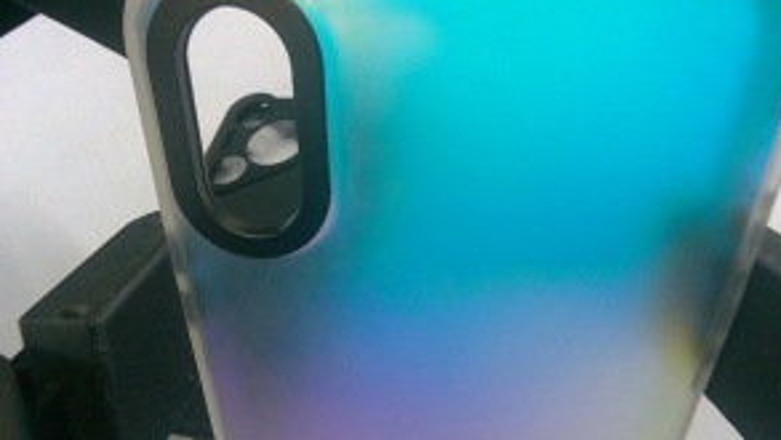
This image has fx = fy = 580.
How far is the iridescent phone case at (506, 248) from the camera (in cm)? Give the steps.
Physical size ≈ 7.2 cm
Opposite edges: (171, 248), (755, 248)
Size in pixels = 755 - 171 = 584 px
Distance = focal length × physical size / size in pixels = 580 × 7.2 / 584 = 7.2 cm
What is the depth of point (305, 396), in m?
0.082
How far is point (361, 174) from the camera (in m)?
0.065
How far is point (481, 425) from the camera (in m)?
0.084
